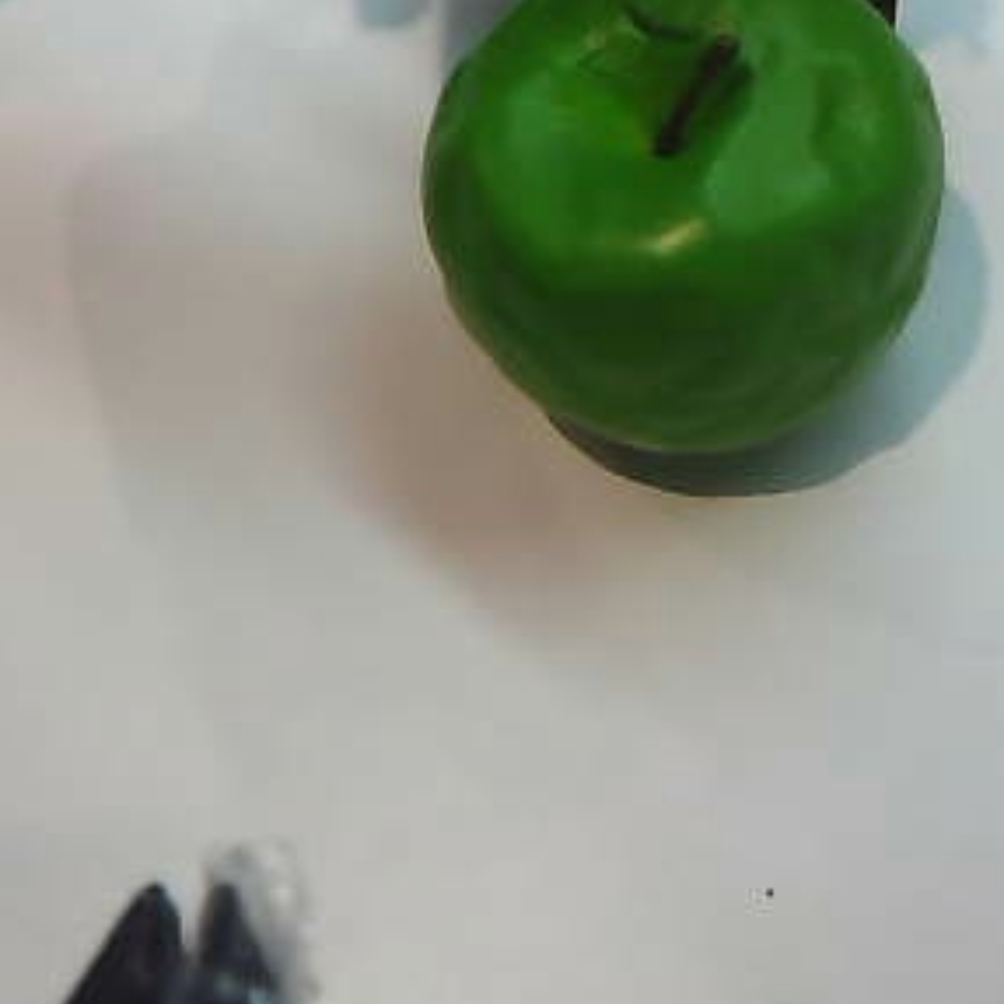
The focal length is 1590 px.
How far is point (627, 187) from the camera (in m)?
0.227
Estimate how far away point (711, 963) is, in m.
0.241
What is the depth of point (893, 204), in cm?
22.4
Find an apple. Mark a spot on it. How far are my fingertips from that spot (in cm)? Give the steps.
Where the fingertips would meet: at (196, 914), depth ~ 9.6 cm
Apple: at (687, 162), depth ~ 22.7 cm
Ahead = object depth - fingertip depth = 22.7 - 9.6 = 13.1 cm
Right of the fingertips ~ 5.8 cm
Down from the fingertips ~ -5.6 cm
Total distance = sqrt(ahead**2 + right**2 + down**2) = sqrt(13.1**2 + 5.8**2 + (-5.6)**2) = 15.4 cm
